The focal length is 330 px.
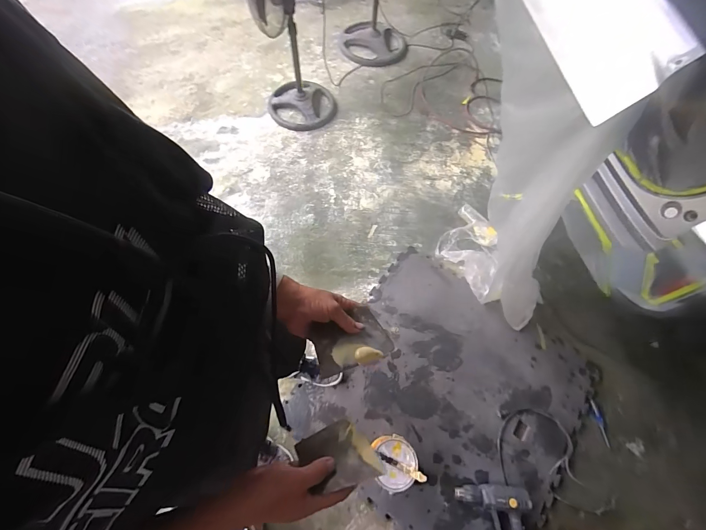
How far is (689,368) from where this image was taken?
5.122 ft

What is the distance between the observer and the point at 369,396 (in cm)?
136.0

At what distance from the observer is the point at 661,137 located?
1.011 m

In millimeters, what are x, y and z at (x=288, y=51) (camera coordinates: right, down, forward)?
(-462, -1529, 2370)

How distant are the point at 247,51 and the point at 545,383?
2706 mm

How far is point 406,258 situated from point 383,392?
2.177 feet

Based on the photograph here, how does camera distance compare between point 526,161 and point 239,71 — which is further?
point 239,71

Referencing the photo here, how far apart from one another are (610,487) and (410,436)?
0.774 meters

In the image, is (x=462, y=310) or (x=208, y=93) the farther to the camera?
(x=208, y=93)

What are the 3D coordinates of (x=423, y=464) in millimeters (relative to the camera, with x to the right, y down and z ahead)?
(264, 747, 1241)

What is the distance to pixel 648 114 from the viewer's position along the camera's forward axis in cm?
98.7

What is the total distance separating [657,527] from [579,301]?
886mm

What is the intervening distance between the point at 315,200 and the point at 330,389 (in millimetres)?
986

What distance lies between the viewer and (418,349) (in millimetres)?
1465

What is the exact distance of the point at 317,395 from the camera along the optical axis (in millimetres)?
1350

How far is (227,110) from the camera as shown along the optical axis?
2.081 m

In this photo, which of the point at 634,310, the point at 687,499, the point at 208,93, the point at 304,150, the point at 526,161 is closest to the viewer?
the point at 526,161

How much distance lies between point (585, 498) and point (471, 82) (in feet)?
8.062

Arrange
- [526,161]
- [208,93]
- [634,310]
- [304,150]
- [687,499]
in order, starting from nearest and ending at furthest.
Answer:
[526,161] → [687,499] → [634,310] → [304,150] → [208,93]

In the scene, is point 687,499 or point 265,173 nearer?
point 687,499

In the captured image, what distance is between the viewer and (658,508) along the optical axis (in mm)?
1209

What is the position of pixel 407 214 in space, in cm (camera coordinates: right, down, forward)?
(29.8, -27.6, 180.7)

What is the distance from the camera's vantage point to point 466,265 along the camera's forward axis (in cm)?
164.7
